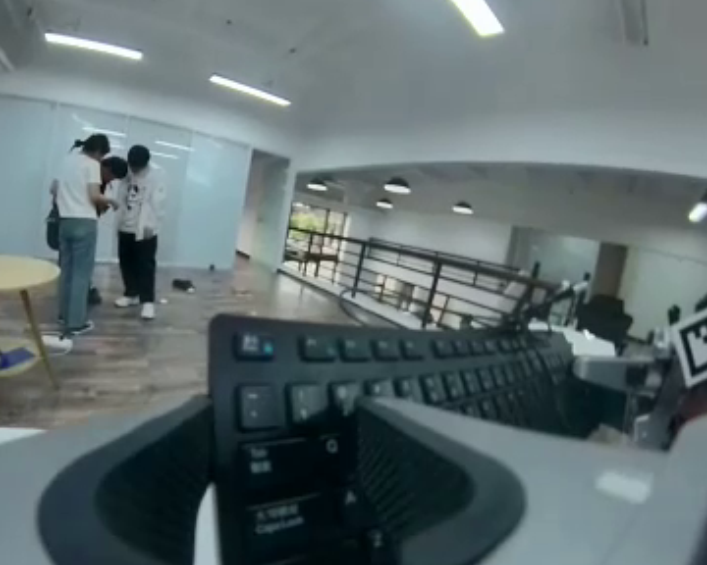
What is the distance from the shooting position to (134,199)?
2012 mm

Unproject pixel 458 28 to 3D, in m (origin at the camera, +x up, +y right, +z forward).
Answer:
(2.687, 1.296, 2.642)

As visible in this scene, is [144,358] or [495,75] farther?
[495,75]

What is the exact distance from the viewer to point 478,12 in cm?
156.4

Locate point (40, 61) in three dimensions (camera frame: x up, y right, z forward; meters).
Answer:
(2.933, -3.881, 1.876)

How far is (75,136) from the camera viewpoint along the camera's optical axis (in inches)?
100.72

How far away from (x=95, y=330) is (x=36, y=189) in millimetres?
2759

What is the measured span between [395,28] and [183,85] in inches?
121.88

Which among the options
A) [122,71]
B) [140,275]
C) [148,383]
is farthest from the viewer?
[122,71]

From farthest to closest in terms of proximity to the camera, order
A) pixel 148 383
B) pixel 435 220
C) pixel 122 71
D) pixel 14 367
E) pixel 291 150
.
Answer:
pixel 435 220
pixel 291 150
pixel 122 71
pixel 148 383
pixel 14 367

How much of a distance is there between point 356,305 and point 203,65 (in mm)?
4373

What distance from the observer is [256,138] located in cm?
446.8

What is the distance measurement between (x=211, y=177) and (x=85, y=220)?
9.759 feet

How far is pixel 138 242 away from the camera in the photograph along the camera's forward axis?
209.8cm

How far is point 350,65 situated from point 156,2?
2.759 m

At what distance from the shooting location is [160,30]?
8.378ft

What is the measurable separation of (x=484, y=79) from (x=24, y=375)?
479.8 centimetres

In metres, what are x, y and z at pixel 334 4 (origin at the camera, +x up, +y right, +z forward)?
(3.016, -0.028, 2.520)

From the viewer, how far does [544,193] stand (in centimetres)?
643.4

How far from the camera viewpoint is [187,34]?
272.0 centimetres

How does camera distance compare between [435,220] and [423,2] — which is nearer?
[423,2]

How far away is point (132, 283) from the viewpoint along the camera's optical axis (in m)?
2.230

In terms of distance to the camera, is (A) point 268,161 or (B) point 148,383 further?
(A) point 268,161
